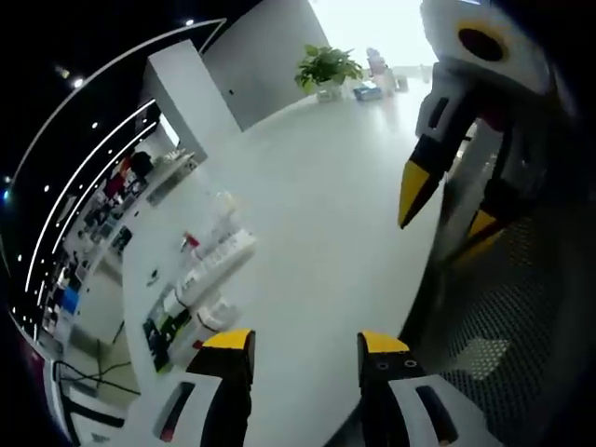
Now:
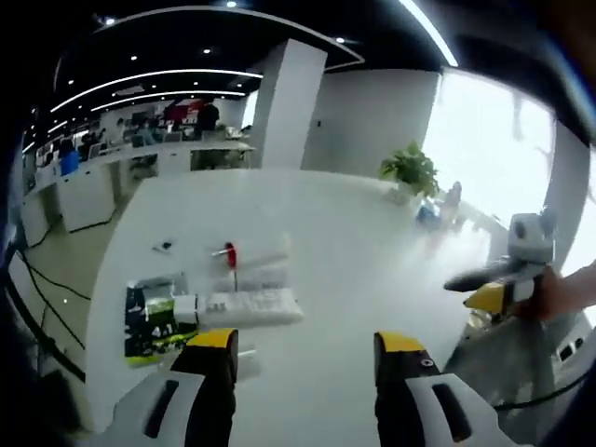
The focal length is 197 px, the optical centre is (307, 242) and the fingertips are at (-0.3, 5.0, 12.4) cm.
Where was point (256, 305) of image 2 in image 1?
[215, 260]
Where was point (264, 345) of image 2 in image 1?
[234, 288]
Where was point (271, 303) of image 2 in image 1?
[227, 249]
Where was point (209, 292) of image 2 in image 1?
[183, 277]
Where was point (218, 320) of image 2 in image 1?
[197, 294]
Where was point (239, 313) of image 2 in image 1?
[207, 276]
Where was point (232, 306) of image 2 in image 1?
[199, 275]
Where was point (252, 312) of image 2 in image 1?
[214, 268]
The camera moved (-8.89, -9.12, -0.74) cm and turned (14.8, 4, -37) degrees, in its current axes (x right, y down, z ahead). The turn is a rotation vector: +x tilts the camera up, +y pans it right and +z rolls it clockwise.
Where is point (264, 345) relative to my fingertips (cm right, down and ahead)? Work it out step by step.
Same point in image 1: (234, 288)
Lens distortion: large, but it mostly cancels out here
With the camera's turn undone = (234, 288) rotated by (-14.8, -4, 37) degrees = (182, 279)
Parallax in x = 182 − 264 = -82 px
Pixels from centre = 182 − 307 = -125 px
Depth = (focal length × move right − pixels from centre × move ahead) / parallax = (197 × (-8.89) − (-125) × (-0.74)) / (-82) = (-1751.33 − 92.5) / (-82) = -1843.83 / (-82) = 22.5 cm
Right of the camera ≈ -5.5 cm
Down from the camera ≈ 13.2 cm
From the fingertips = (right, down, depth) − fingertips = (-5.5, 13.2, 22.5) − (-0.3, 5.0, 12.4) = (-5.2, 8.2, 10.1) cm
Would closing now pinch that exact spot? no
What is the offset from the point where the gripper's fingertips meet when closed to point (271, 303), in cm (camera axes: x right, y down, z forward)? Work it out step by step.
Same point in image 1: (227, 249)
Lens distortion: small
With the camera's turn undone = (227, 249) rotated by (-14.8, -4, 37) degrees = (207, 242)
Parallax in x = 207 − 271 = -64 px
Pixels from centre = 207 − 307 = -100 px
Depth = (focal length × move right − pixels from centre × move ahead) / parallax = (197 × (-8.89) − (-100) × (-0.74)) / (-64) = (-1751.33 − 74) / (-64) = -1825.33 / (-64) = 28.5 cm
Right of the camera ≈ -5.4 cm
Down from the camera ≈ 9.1 cm
From the fingertips = (right, down, depth) − fingertips = (-5.4, 9.1, 28.5) − (-0.3, 5.0, 12.4) = (-5.1, 4.1, 16.1) cm
Would closing now pinch that exact spot? no
